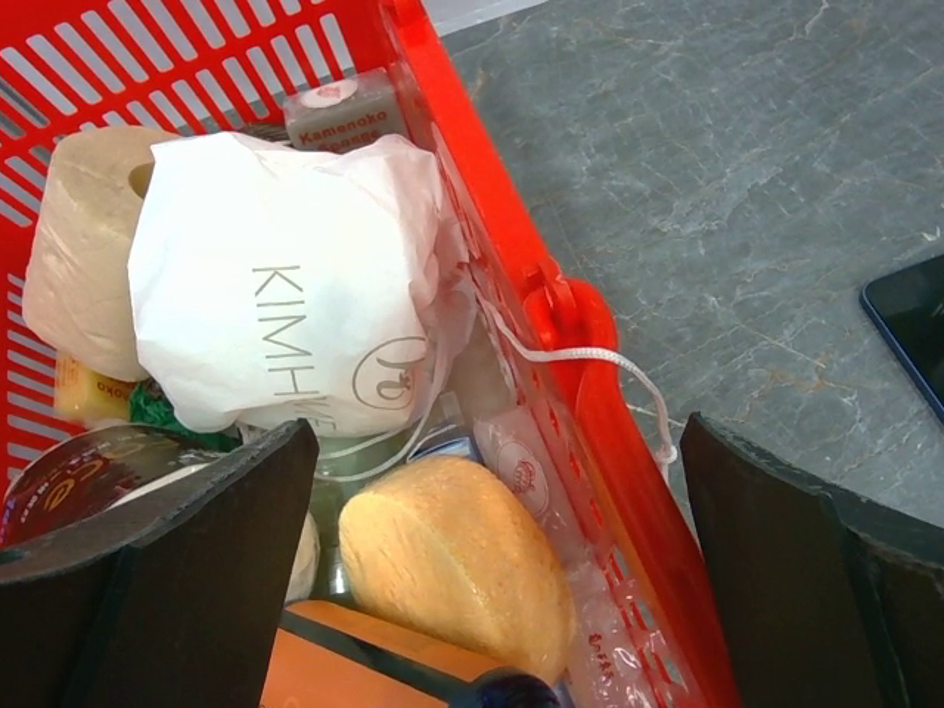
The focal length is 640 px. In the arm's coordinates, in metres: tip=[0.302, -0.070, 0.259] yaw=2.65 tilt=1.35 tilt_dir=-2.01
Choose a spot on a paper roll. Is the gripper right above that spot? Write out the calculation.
Paper roll: pixel (86, 244)
Going straight down, the gripper lands at: (562, 536)
Gap right in the image ≈ -0.226 m
Gap up in the image ≈ 0.141 m
Image right, in the arm's axes = (cos(yaw), sin(yaw)) = (cos(2.65), sin(2.65)) = (-0.882, 0.472)
Image up, in the arm's axes = (-sin(yaw), cos(yaw)) = (-0.472, -0.882)
Move = gap right × image right + gap up × image up = -0.226 × (-0.882, 0.472) + 0.141 × (-0.472, -0.882) = (0.133, -0.231) m
Target = tip + move = (0.302, -0.070) + (0.133, -0.231) = (0.435, -0.301) m
Length of the move = √(0.133² + (-0.231)²) = 0.267 m
Lined up (within 0.02 m)? 0.267 ≥ 0.02, so no
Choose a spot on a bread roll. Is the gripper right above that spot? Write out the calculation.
Bread roll: pixel (455, 553)
Going straight down, the gripper lands at: (562, 536)
Gap right in the image ≈ -0.032 m
Gap up in the image ≈ -0.013 m
Image right, in the arm's axes = (cos(yaw), sin(yaw)) = (cos(2.65), sin(2.65)) = (-0.882, 0.472)
Image up, in the arm's axes = (-sin(yaw), cos(yaw)) = (-0.472, -0.882)
Move = gap right × image right + gap up × image up = -0.032 × (-0.882, 0.472) + (-0.013) × (-0.472, -0.882) = (0.034, -0.004) m
Target = tip + move = (0.302, -0.070) + (0.034, -0.004) = (0.336, -0.074) m
Length of the move = √(0.034² + (-0.004)²) = 0.034 m
Lined up (within 0.02 m)? 0.034 ≥ 0.02, so no
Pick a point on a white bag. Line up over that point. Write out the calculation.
White bag: pixel (278, 280)
Going straight down, the gripper lands at: (562, 536)
Gap right in the image ≈ -0.088 m
Gap up in the image ≈ 0.075 m
Image right, in the arm's axes = (cos(yaw), sin(yaw)) = (cos(2.65), sin(2.65)) = (-0.882, 0.472)
Image up, in the arm's axes = (-sin(yaw), cos(yaw)) = (-0.472, -0.882)
Move = gap right × image right + gap up × image up = -0.088 × (-0.882, 0.472) + 0.075 × (-0.472, -0.882) = (0.042, -0.108) m
Target = tip + move = (0.302, -0.070) + (0.042, -0.108) = (0.344, -0.178) m
Length of the move = √(0.042² + (-0.108)²) = 0.116 m
Lined up to begin with (within 0.02 m)? 0.116 ≥ 0.02, so no
